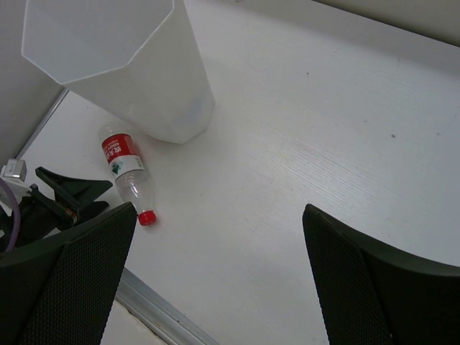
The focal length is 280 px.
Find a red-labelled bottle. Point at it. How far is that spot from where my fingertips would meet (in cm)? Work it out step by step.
Where the fingertips would meet: pixel (218, 208), depth ≈ 14.9 cm
Red-labelled bottle: pixel (133, 182), depth ≈ 54.7 cm
Forward = object depth - fingertip depth = 54.7 - 14.9 = 39.8 cm
Right of the fingertips ≈ -18.2 cm
Down from the fingertips ≈ -0.5 cm
Straight-line distance = sqrt(forward^2 + right^2 + down^2) = sqrt(39.8^2 + (-18.2)^2 + (-0.5)^2) = 43.8 cm
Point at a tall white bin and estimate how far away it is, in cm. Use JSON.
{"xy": [125, 54], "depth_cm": 51.4}
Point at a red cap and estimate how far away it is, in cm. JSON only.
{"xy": [147, 217], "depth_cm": 53.3}
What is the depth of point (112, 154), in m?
0.56
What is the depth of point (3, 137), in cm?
69.9
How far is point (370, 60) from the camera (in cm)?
55.7
